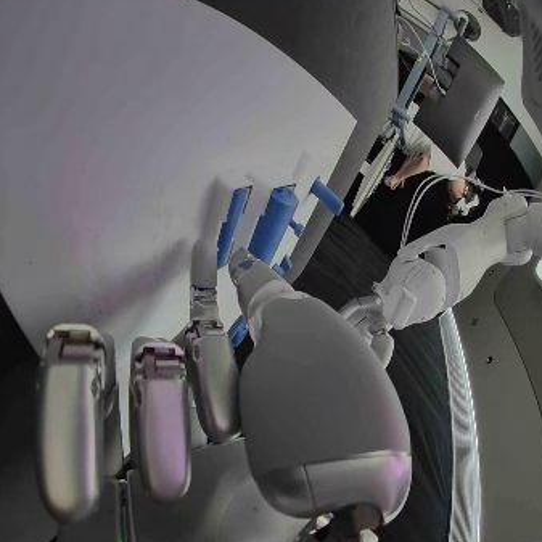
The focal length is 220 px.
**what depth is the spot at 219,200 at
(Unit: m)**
I'd say 0.121 m.

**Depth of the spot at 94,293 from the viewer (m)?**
Around 0.076 m.

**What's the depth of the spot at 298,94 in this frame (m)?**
Roughly 0.134 m from the viewpoint.

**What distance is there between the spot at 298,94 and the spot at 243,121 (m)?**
It's about 0.053 m.

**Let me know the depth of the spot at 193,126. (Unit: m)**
0.083 m or so.

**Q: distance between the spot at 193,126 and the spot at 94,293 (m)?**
Around 0.075 m, point to point.

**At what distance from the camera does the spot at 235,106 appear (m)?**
Estimated at 0.097 m.

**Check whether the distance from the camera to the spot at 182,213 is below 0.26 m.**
yep

